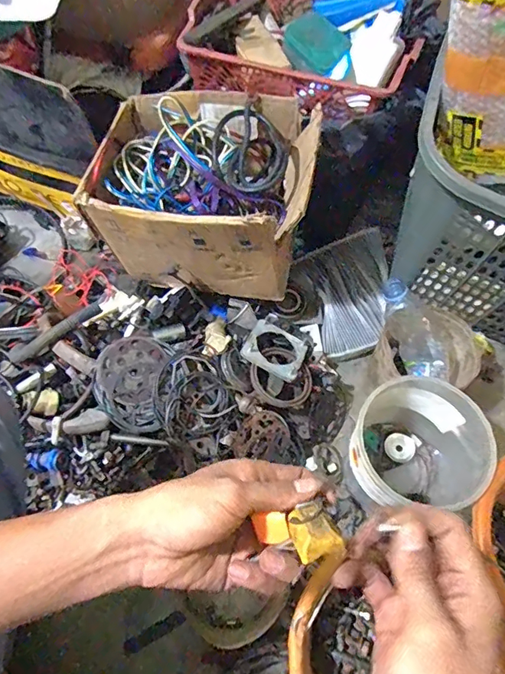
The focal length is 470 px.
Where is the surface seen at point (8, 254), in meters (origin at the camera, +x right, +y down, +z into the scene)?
(-0.450, -0.152, 0.870)

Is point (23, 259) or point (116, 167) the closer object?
point (116, 167)

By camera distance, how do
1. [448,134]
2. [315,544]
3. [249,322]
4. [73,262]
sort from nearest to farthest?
[315,544], [448,134], [249,322], [73,262]

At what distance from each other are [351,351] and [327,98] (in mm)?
389

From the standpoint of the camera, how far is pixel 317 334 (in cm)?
82.0

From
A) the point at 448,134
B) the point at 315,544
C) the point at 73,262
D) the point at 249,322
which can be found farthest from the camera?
the point at 73,262

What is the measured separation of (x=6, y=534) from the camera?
29.2 cm

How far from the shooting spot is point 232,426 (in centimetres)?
66.7

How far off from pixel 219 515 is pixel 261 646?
0.440m

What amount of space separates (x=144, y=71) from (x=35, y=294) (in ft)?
1.341

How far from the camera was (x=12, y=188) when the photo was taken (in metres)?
0.896

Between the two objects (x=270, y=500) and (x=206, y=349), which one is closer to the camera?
(x=270, y=500)

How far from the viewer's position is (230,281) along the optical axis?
723mm

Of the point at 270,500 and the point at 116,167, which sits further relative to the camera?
the point at 116,167

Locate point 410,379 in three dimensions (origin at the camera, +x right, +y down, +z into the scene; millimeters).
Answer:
(213, 57, 635)

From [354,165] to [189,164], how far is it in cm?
26.6

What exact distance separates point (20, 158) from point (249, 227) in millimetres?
482

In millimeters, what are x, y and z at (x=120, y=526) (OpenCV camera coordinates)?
(-84, 121, 300)

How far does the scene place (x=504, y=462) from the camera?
0.579 m

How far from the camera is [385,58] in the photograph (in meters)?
0.669

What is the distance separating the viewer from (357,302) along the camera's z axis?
82.6cm

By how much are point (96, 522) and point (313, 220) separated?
0.626 meters

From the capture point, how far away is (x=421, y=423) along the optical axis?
29.25 inches
